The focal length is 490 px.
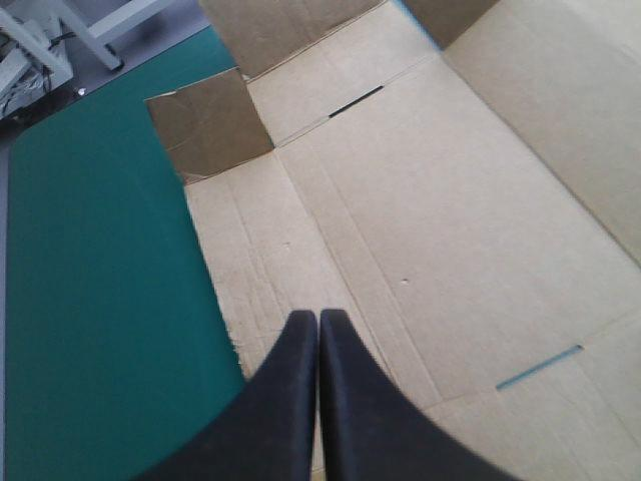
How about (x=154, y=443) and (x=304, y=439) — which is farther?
(x=154, y=443)

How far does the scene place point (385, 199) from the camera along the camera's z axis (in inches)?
16.33

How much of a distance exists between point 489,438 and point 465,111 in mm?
258

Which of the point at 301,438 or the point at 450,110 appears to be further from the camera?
the point at 450,110

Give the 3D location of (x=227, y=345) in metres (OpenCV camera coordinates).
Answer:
(-0.072, 0.104, 0.401)

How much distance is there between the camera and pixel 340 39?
531 mm

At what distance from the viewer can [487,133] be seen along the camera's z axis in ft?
1.346

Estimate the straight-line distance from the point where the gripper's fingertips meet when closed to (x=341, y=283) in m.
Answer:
0.273

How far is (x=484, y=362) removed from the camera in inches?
12.89

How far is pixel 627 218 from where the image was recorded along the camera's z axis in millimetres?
339

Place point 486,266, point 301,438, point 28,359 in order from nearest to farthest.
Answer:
point 301,438 → point 486,266 → point 28,359

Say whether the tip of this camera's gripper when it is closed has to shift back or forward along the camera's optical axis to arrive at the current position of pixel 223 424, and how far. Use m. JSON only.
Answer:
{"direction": "back", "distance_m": 0.049}

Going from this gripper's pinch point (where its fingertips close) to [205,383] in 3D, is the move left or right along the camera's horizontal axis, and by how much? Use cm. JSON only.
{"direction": "left", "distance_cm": 8.9}

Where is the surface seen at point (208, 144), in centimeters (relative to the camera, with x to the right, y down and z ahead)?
(-10.2, -6.8, 47.0)

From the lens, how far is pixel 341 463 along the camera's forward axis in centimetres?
6.3

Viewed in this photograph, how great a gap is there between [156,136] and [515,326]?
41.8cm

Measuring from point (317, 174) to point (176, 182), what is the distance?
0.156 m

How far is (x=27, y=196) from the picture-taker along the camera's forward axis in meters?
0.591

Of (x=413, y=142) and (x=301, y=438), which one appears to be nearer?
(x=301, y=438)

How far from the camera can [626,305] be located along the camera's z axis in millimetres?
314

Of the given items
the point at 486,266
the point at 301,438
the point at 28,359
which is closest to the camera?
the point at 301,438

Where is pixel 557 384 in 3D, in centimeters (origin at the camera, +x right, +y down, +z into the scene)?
(14.8, 10.3, 30.7)

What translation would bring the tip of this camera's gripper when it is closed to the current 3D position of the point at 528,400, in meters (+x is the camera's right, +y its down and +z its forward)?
(0.129, 0.082, 0.189)

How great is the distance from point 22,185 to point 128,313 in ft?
0.891

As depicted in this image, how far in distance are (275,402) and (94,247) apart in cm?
48.5

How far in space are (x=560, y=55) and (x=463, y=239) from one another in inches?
7.37

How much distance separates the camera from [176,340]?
419mm
